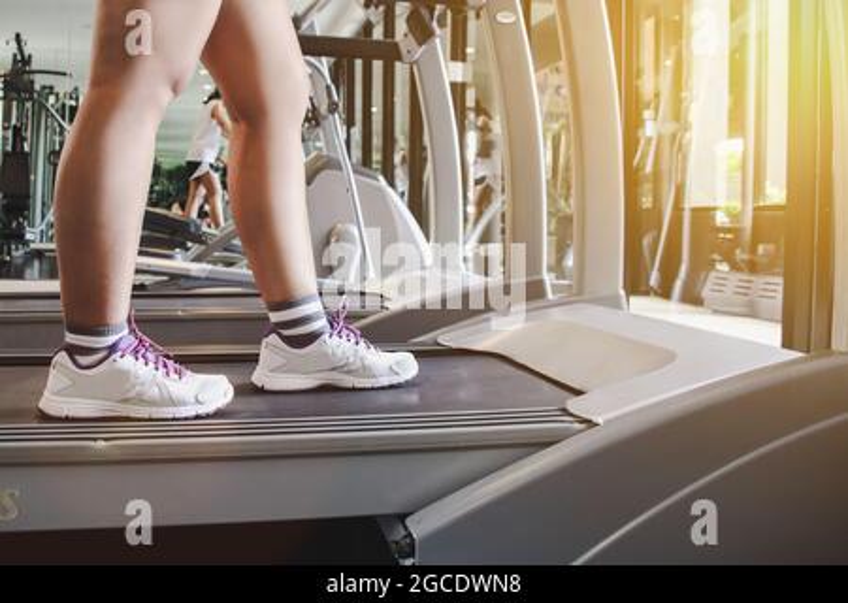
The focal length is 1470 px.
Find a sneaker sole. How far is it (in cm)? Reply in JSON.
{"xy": [125, 409], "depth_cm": 201.0}
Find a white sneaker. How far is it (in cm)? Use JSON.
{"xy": [130, 385], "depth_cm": 200.6}
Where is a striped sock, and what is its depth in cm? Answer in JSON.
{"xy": [93, 340], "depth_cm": 199.9}
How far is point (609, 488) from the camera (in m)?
1.940
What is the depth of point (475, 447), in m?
1.986
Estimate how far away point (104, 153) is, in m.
1.961
